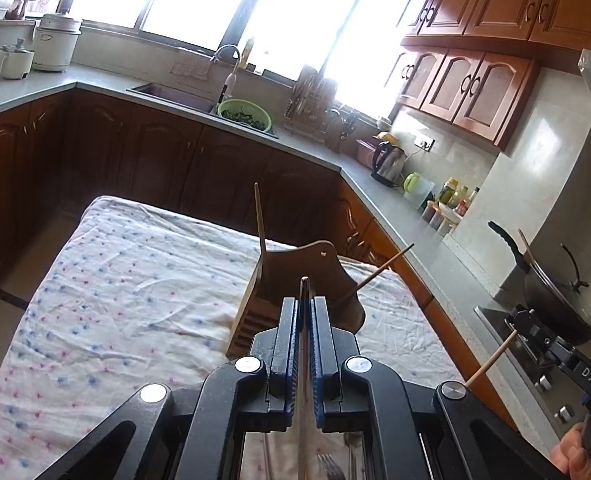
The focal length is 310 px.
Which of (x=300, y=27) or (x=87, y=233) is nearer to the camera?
(x=87, y=233)

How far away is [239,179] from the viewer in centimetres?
149.7

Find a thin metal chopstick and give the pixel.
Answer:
[303,399]

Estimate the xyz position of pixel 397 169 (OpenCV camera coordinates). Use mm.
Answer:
(583, -398, 1656)

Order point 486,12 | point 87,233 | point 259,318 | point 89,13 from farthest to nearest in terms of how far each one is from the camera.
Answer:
point 89,13, point 486,12, point 87,233, point 259,318

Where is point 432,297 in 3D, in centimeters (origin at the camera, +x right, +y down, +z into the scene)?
(38.9, 16.7, 80.5)

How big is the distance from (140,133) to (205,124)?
0.326 metres

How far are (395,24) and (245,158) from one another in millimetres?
1463

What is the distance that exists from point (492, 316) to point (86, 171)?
1.841m

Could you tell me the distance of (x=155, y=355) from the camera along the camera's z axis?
350 millimetres

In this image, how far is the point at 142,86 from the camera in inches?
54.26

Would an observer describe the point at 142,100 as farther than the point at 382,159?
No

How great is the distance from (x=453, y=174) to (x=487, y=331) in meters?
1.100

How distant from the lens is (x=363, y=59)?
1937 mm

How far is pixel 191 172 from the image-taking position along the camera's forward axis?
4.703 ft

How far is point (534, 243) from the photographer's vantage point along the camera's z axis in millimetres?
805

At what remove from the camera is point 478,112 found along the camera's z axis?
1085 millimetres

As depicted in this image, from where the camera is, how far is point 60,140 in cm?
114.9

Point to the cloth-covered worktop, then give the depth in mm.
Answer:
[117, 300], 389 mm
